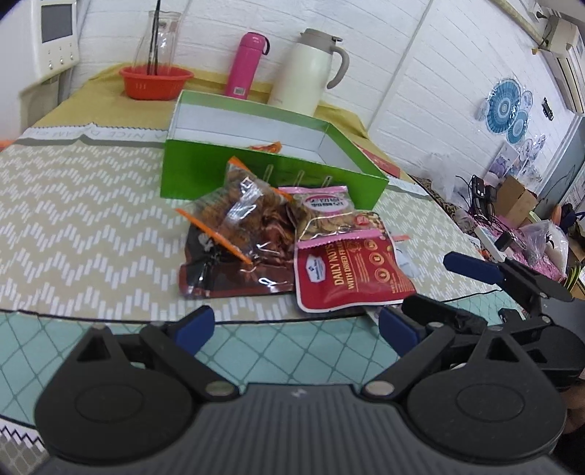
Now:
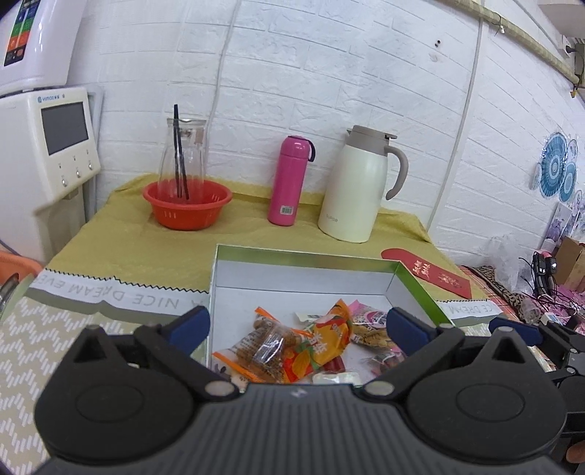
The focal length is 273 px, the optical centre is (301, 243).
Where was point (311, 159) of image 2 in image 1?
[265, 53]
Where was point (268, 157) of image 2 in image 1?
[228, 50]
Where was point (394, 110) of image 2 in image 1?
[346, 23]
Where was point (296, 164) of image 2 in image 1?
[252, 54]
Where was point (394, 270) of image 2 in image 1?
[325, 130]
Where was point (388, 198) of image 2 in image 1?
[328, 87]
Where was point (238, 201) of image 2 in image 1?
[198, 86]
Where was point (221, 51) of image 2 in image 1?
out of view
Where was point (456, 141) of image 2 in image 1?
[402, 58]
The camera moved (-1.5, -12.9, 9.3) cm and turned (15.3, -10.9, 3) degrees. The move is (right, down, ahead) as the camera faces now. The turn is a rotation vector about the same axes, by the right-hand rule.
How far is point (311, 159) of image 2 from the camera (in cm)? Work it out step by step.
Match in image 1: (265, 53)
Lens distortion: too large to triangulate
Estimated depth ≈ 60.6 cm
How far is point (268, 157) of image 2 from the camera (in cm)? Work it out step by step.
Match in image 1: (228, 50)
Lens distortion: too large to triangulate
Estimated depth ≈ 61.8 cm
